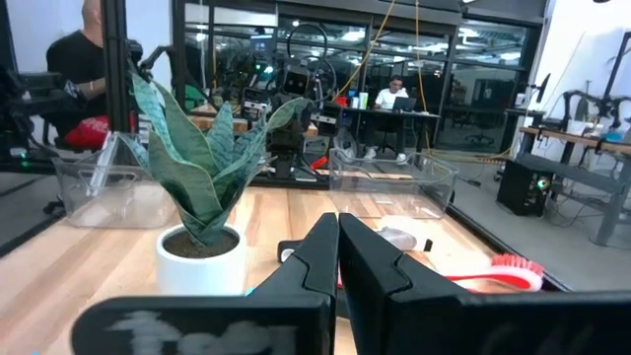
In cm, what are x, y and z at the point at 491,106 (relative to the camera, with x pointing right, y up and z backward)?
(270.9, 105.7, -488.0)

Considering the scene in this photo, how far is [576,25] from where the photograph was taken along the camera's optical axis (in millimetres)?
4234

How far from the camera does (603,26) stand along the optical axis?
4.04 meters

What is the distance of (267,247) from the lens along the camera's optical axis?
49.7cm

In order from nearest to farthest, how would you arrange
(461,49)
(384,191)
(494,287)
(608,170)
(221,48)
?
(494,287) → (384,191) → (608,170) → (221,48) → (461,49)

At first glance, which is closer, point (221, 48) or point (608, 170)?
point (608, 170)

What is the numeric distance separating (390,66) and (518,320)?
5073 mm

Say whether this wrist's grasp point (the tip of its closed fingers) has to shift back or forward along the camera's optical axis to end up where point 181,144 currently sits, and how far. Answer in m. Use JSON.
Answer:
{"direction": "forward", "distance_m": 0.188}

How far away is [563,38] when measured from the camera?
14.190ft

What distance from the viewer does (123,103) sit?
2.203 feet

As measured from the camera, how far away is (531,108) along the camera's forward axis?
4.15 meters

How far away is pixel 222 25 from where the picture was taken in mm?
3946

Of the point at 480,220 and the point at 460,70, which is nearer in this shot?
the point at 480,220

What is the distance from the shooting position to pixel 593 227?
10.056ft

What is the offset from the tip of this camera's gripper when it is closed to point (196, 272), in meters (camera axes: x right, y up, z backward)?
(-0.128, -0.077, -0.209)

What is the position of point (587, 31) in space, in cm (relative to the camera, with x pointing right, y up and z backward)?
(355.9, 189.0, -414.7)

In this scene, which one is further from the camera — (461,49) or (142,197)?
(461,49)

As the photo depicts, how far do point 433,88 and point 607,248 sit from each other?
299.7 centimetres

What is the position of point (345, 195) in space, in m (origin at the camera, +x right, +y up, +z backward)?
(0.065, -0.041, -0.673)

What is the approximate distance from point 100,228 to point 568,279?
2.65 meters

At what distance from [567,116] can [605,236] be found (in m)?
1.31

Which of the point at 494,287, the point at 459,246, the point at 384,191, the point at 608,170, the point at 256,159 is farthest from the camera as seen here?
the point at 608,170

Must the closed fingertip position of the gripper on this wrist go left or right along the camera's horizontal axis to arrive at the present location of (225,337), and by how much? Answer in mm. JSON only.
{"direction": "left", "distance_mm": 20}

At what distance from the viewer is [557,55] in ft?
14.29

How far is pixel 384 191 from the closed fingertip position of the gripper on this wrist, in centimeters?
55.9

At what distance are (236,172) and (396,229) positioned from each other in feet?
1.05

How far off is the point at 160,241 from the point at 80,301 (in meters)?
0.12
